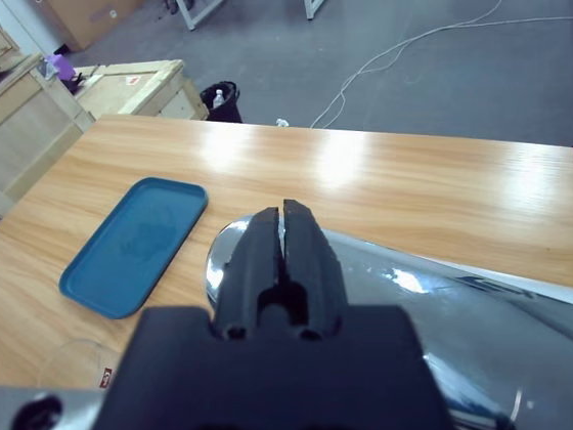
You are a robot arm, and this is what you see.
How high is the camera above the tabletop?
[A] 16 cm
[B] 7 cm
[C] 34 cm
[C]
